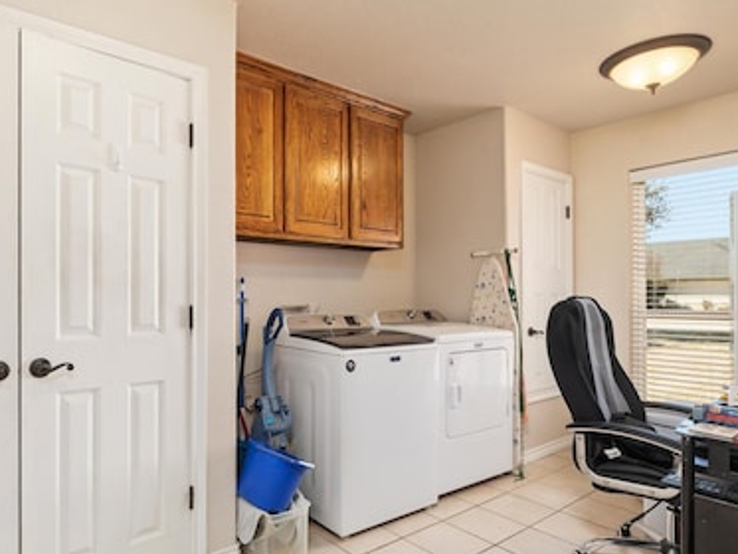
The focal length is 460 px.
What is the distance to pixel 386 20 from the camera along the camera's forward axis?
2346 millimetres

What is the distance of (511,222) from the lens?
137 inches

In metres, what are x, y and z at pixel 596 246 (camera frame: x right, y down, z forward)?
(1.76, -0.25, 4.00)

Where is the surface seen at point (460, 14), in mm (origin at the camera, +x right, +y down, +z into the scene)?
(412, -1276, 2340)

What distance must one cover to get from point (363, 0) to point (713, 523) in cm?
236

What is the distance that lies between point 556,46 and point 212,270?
7.28 ft

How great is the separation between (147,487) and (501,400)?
2295mm

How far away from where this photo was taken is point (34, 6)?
151 centimetres

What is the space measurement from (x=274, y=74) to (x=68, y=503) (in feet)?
7.86

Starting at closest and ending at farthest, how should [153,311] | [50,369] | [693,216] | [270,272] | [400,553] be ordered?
[50,369], [153,311], [400,553], [270,272], [693,216]

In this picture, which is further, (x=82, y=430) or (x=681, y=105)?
(x=681, y=105)

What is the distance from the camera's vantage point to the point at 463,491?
3.03 m

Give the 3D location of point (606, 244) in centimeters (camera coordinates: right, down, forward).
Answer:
(181, -26, 395)

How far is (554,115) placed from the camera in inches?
149

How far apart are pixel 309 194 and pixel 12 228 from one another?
169 cm

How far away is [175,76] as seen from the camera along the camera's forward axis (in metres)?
1.87

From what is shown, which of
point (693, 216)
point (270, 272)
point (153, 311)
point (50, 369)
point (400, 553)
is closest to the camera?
point (50, 369)

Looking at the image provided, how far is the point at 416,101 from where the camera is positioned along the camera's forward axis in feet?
11.1

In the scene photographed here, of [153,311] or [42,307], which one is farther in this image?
[153,311]

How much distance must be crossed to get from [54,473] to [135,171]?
1.18 meters

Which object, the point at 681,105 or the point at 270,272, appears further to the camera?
the point at 681,105

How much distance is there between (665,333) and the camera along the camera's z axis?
3.75 meters

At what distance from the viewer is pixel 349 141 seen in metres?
3.16
